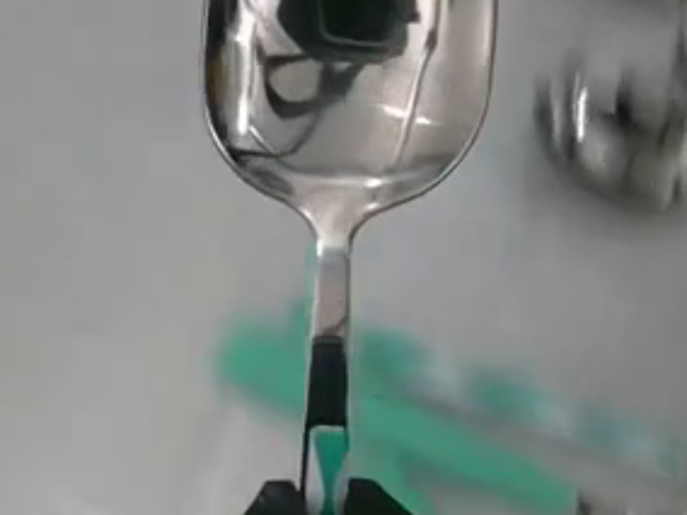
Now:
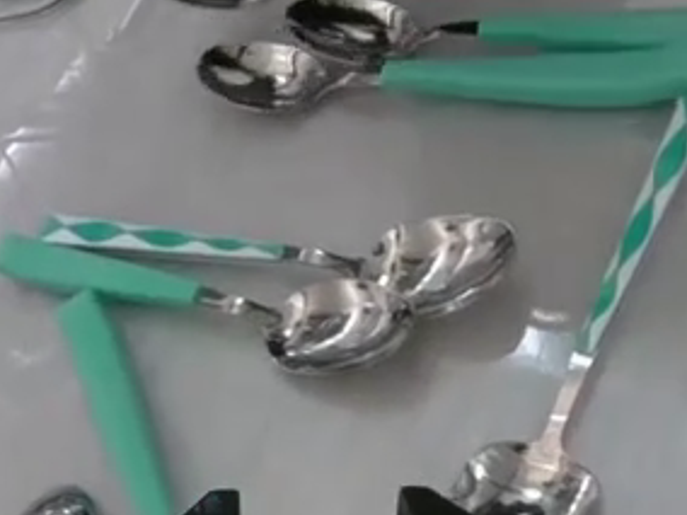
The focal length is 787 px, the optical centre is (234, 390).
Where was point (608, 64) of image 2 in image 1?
out of view
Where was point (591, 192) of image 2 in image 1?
out of view
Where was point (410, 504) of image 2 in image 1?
on the gripper
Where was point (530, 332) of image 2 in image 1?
out of view
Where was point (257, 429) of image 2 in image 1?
out of view
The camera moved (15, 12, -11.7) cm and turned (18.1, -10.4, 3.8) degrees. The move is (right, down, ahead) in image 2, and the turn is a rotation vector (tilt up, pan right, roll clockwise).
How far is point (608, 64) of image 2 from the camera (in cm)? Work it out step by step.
Match in image 1: out of view, so can't triangulate
Depth by eye ≈ 26.7 cm
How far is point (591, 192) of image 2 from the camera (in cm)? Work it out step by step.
Match in image 1: out of view, so can't triangulate
Depth by eye ≈ 26.3 cm
